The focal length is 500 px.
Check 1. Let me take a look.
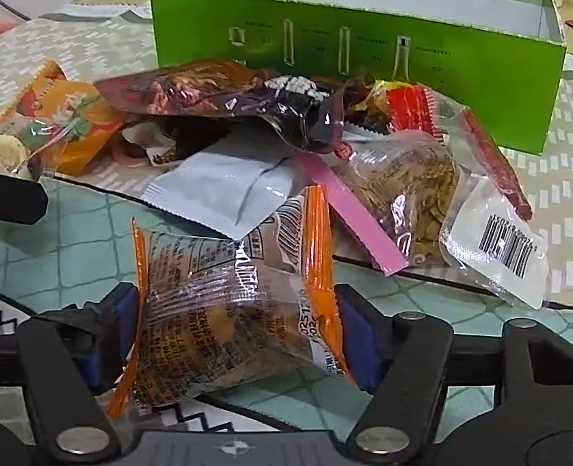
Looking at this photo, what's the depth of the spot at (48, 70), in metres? About 0.286 m.
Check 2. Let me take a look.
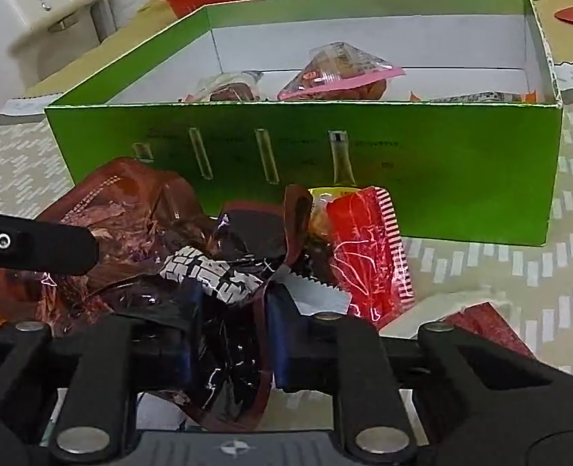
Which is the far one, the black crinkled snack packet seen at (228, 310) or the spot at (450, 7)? The spot at (450, 7).
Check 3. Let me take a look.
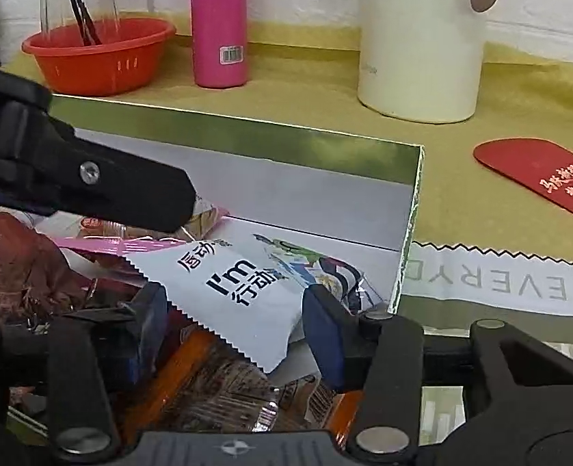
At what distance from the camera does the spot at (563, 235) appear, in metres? About 0.311 m.
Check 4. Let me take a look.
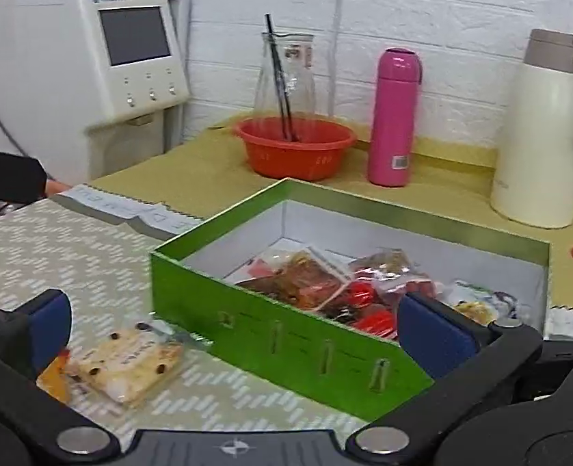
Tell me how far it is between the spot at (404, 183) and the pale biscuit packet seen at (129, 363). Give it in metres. About 0.528 m.
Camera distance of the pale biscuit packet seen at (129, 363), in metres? About 0.328 m.
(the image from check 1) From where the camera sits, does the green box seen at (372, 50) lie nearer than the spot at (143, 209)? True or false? False.
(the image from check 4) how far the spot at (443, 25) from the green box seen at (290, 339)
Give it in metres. About 0.587 m.
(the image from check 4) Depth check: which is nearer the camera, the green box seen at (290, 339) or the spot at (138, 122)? The green box seen at (290, 339).
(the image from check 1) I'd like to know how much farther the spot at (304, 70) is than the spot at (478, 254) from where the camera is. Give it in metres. About 0.132 m.
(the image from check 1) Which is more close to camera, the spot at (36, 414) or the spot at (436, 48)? The spot at (36, 414).
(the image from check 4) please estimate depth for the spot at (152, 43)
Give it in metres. About 0.815 m.
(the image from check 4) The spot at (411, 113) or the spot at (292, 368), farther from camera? The spot at (411, 113).
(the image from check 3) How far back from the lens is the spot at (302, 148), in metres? About 0.276 m.
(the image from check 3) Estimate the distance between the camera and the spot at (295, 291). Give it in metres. About 0.198 m.
